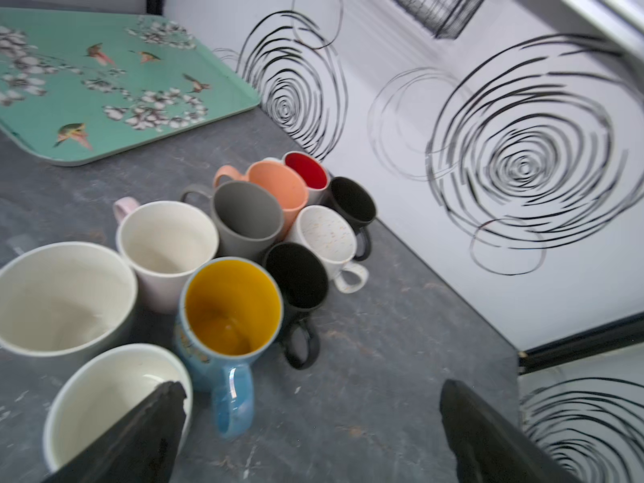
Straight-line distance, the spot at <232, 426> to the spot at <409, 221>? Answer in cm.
approx. 52.4 cm
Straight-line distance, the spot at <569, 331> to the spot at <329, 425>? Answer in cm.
approx. 53.4 cm
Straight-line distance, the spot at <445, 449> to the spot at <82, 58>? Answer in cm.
approx. 79.1 cm
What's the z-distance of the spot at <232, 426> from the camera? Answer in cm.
approx. 19.8 cm
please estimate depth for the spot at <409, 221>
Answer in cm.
approx. 61.8 cm
